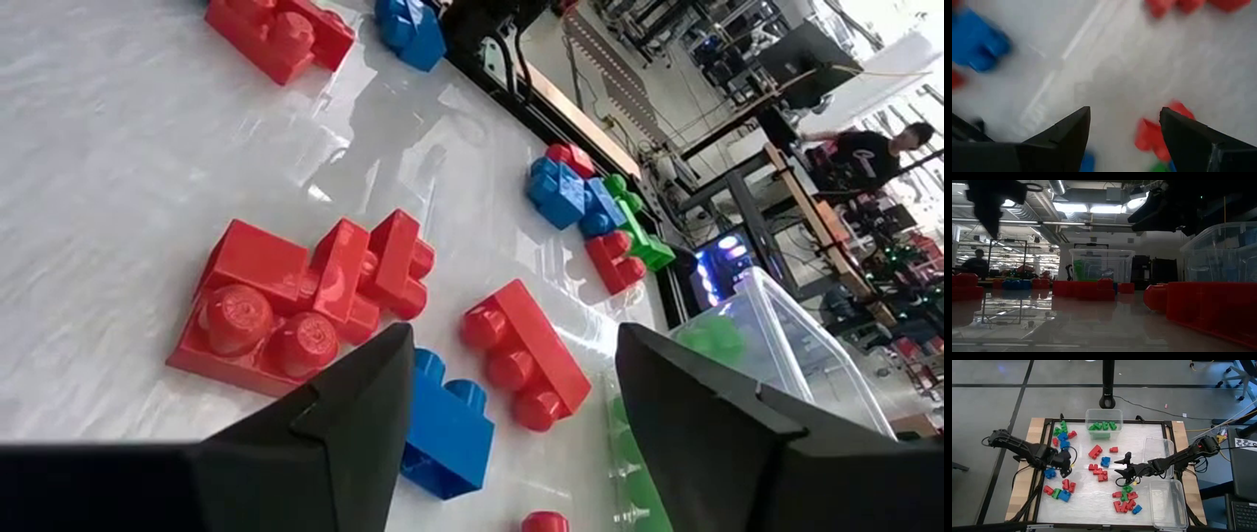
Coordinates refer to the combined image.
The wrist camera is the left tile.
Should the TCP slide left or right to align with the red two-stud block at pixel (520,352)? -> The answer is right.
how much to move the arm left or right and up or down so it lines up with the blue block at pixel (442,421)
Give it in cm. -> 2.5 cm left and 10.1 cm down, roughly.
if the hand moves 20 cm straight ahead, does it still fall short of the blue block at pixel (442,421) -> No
For the gripper to line up with the red two-stud block at pixel (520,352), what vertical move in the gripper frame is needed? Give it in cm. -> Jog 10.7 cm down.
